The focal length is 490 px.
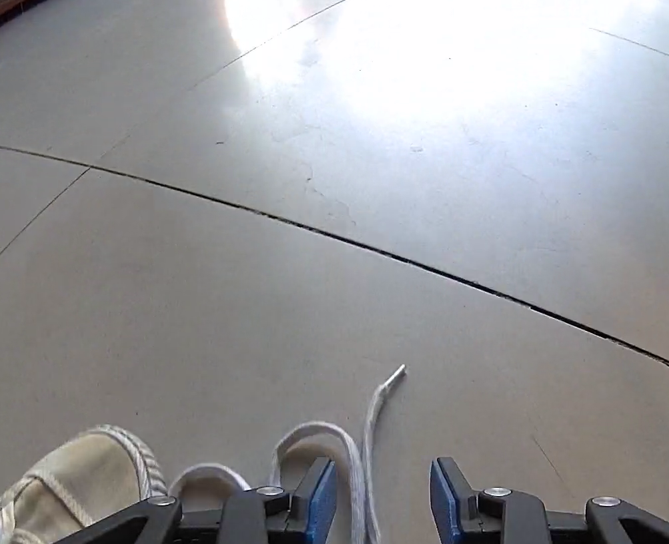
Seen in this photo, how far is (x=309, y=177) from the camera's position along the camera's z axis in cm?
41.0

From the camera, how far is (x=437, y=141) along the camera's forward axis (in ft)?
1.408

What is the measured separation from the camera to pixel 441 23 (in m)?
0.613

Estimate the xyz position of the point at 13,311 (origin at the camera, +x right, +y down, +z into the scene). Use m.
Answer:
(-0.268, 0.022, 0.356)

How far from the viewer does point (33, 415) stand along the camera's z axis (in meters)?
0.291

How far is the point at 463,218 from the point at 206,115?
0.971 ft

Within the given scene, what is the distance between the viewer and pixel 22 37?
2.972 ft

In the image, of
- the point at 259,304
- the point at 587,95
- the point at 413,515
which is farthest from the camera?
the point at 587,95

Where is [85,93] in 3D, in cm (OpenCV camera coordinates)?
(-34.5, -25.6, 60.2)

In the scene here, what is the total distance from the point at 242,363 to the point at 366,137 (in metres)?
0.239

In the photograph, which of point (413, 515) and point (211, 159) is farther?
point (211, 159)

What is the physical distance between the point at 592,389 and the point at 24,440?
370 mm

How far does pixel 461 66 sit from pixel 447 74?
0.029 m

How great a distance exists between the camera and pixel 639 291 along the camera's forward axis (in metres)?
0.308

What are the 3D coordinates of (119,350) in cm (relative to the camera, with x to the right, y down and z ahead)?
(-14.9, 4.9, 31.9)

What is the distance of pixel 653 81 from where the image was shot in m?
0.510

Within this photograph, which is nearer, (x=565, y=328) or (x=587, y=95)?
(x=565, y=328)

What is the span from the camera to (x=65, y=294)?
1.181 feet

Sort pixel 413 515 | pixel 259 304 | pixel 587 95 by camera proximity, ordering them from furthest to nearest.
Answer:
pixel 587 95
pixel 259 304
pixel 413 515

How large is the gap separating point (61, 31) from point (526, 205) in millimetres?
1000

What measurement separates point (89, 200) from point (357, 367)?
31.0 centimetres

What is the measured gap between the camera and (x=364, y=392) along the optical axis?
28.2 centimetres

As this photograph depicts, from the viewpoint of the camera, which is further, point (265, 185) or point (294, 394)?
point (265, 185)
